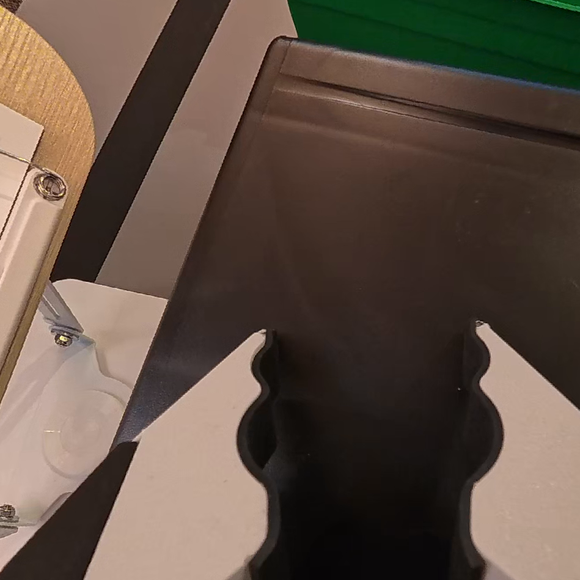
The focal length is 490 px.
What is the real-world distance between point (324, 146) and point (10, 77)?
16.4 cm

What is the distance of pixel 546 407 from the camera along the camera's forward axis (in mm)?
90

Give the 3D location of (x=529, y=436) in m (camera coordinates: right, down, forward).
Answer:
(0.045, 0.027, 0.083)

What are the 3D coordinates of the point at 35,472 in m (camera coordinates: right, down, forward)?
(-0.178, 0.135, 0.370)

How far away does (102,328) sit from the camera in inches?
16.20

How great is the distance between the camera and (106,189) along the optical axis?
1.542ft

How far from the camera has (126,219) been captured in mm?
455

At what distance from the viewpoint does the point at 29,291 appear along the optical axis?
9.17 inches

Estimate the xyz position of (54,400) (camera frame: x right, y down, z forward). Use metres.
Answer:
(-0.169, 0.087, 0.390)

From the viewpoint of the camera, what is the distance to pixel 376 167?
0.578 ft

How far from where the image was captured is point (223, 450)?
88mm

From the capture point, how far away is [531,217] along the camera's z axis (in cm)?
15.8

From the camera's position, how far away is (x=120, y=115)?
0.500 metres

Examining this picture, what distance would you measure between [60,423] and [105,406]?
0.112ft
